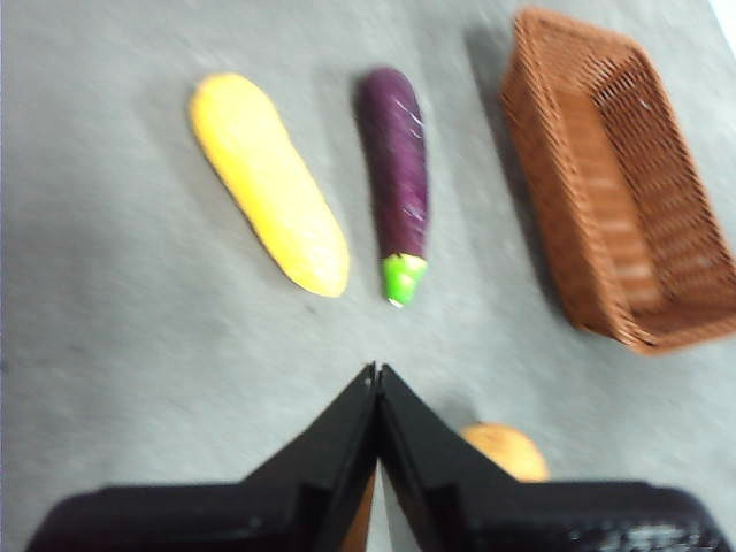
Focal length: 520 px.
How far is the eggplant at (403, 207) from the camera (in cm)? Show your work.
Physical size ≈ 15.2 cm
Edges: (382, 68), (416, 286)
Apparent size = sqrt((416 - 382)^2 + (286 - 68)^2) = 221 px
Distance from the camera = focal length * physical size / apparent size = 520 * 15.2 / 221 = 35.8 cm
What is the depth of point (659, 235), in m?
0.467
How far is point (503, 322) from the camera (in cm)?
37.8
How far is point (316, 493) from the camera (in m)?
0.066
